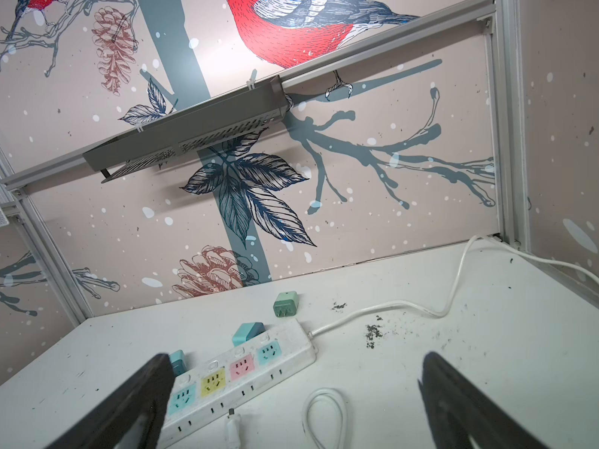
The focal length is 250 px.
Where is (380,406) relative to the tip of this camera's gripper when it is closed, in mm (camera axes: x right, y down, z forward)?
(95, 147, 198)

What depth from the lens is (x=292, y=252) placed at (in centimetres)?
66.6

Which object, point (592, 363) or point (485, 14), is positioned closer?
point (592, 363)

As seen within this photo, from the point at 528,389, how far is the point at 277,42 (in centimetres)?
65.1

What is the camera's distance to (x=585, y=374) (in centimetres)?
26.5

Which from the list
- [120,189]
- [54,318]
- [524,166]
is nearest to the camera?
[524,166]

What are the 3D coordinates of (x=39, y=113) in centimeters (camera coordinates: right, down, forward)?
(-67.1, -26.8, 63.8)

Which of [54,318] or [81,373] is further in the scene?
[54,318]

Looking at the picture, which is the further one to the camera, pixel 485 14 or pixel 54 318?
pixel 54 318

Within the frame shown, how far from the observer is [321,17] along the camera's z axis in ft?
1.653

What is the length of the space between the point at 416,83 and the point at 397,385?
0.511 m

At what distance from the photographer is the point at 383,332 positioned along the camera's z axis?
0.391 metres

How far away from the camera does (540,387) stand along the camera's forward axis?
10.43 inches

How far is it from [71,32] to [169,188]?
0.392 metres

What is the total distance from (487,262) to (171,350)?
625 mm

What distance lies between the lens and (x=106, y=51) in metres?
0.581

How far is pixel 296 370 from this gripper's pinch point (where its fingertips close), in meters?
0.307

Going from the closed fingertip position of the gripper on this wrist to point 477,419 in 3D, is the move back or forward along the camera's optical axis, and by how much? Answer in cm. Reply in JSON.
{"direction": "back", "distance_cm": 2.9}

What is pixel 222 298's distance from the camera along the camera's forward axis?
2.074ft

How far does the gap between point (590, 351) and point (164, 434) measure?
501mm

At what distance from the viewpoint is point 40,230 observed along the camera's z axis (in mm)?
727

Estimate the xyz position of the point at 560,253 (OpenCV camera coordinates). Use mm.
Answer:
(463, 48, 452)

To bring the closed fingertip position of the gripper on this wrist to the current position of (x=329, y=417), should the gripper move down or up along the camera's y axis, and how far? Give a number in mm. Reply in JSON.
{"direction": "down", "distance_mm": 162}

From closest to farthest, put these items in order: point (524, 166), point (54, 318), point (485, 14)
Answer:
point (485, 14)
point (524, 166)
point (54, 318)

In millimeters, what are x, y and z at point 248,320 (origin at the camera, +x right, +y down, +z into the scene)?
(-106, 184, 519)

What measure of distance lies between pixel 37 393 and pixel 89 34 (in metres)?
0.732

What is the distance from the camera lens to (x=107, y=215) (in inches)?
27.85
